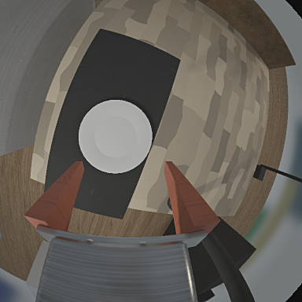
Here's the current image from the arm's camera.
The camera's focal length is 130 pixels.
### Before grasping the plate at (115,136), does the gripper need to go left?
yes

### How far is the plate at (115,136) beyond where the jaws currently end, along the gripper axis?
247 mm

